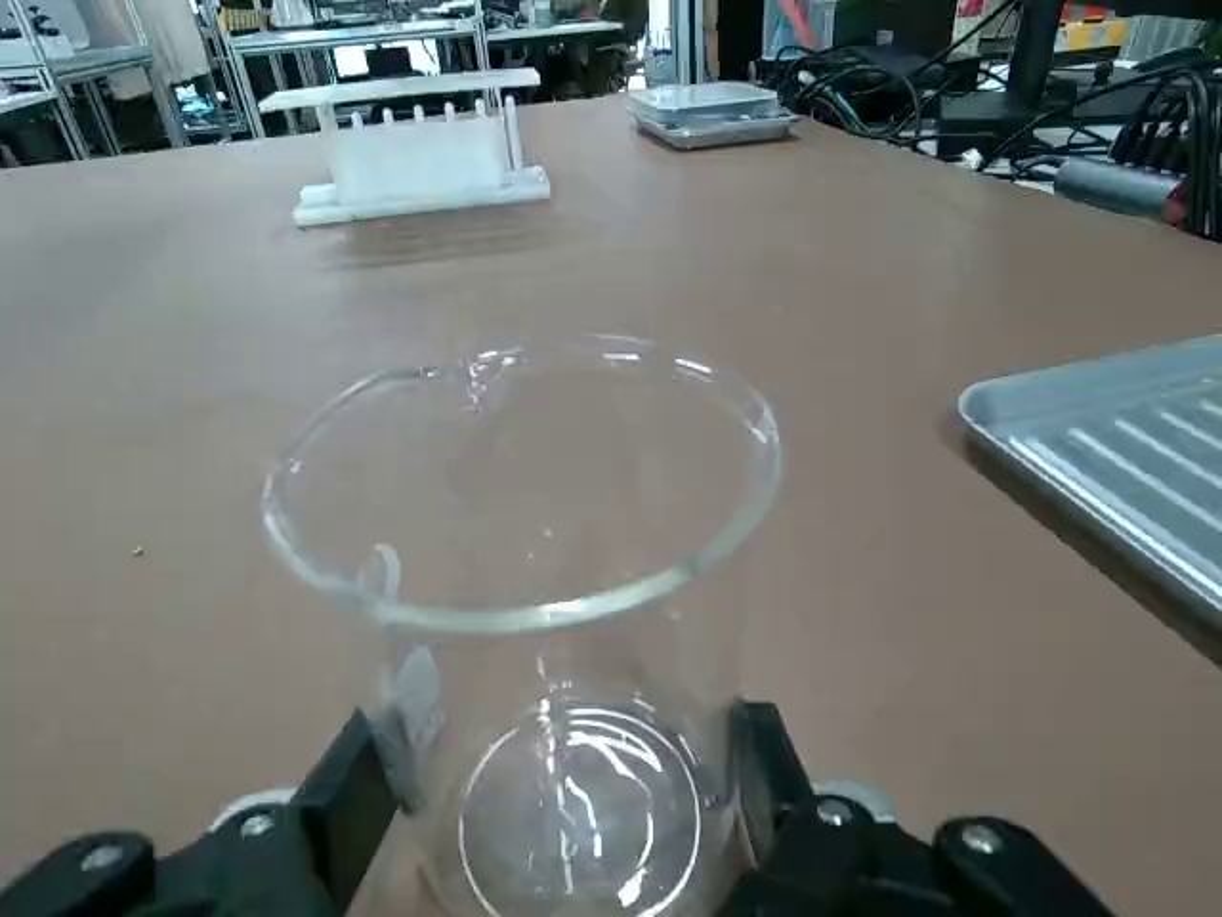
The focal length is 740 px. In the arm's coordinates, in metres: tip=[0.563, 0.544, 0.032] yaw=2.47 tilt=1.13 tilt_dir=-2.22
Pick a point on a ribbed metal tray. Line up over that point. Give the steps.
Ribbed metal tray: at (1117, 434)
Going straight down, the gripper lands at: (581, 779)
Error right in the picture ≈ 0.198 m
Error up in the picture ≈ 0.136 m
Picture right, in the arm's axes = (cos(yaw), sin(yaw)) = (cos(2.47), sin(2.47)) = (-0.783, 0.622)
Picture up, in the arm's axes = (-sin(yaw), cos(yaw)) = (-0.622, -0.783)
Move = error right × picture right + error up × picture up = 0.198 × (-0.783, 0.622) + 0.136 × (-0.622, -0.783) = (-0.240, 0.017) m
Target = tip + move = (0.563, 0.544) + (-0.240, 0.017) = (0.323, 0.561) m
Length of the move = √((-0.240)² + 0.017²) = 0.241 m
Lined up already (within 0.02 m)? 0.241 ≥ 0.02, so no
